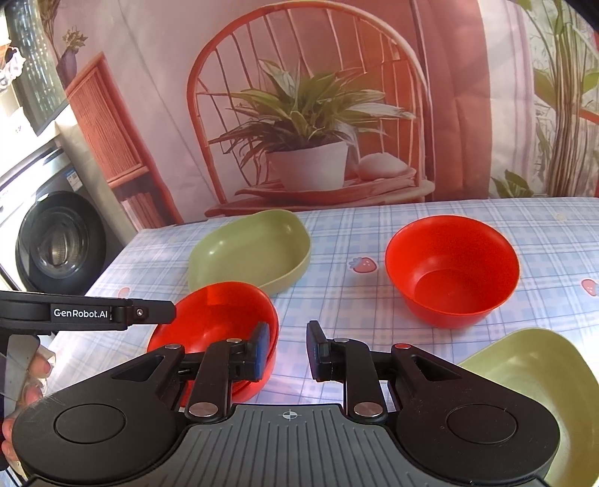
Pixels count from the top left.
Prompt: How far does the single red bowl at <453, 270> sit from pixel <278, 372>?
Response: 19.1 cm

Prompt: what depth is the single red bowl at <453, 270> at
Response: 23.8 cm

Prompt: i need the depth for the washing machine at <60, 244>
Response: 104.2 cm

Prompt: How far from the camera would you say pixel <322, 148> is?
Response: 44.3 cm

